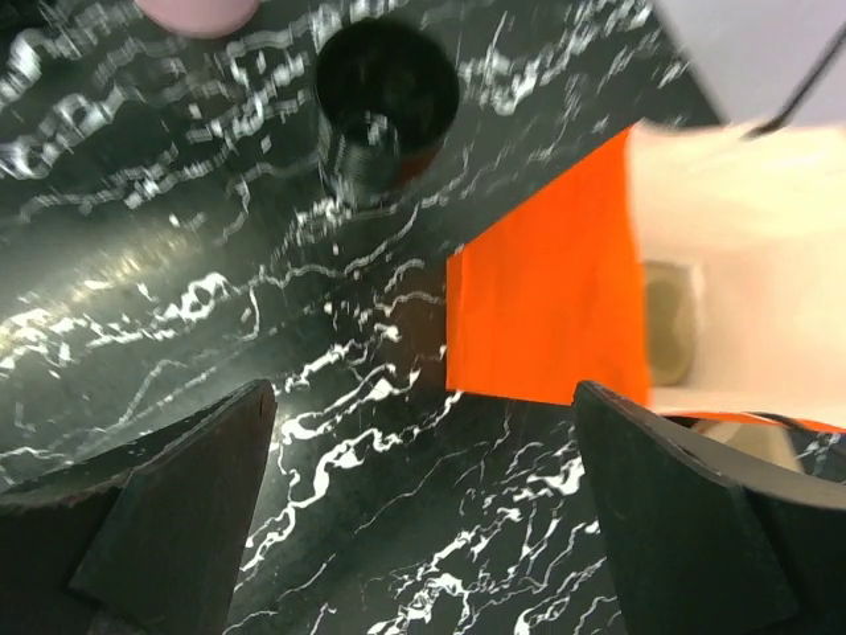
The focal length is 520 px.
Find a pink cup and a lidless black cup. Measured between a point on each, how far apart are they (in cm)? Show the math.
Pink cup: pixel (194, 19), depth ≈ 40.2 cm
Lidless black cup: pixel (386, 82), depth ≈ 34.8 cm
Offset in the image plane ≈ 17.3 cm
Depth offset = 40.2 - 34.8 = 5.4 cm
Straight-line distance = sqrt(offset in the image plane^2 + depth offset^2) = sqrt(17.3^2 + 5.4^2) = 18.1 cm
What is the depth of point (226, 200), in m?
0.41
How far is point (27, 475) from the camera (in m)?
0.37
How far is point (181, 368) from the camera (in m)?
0.40
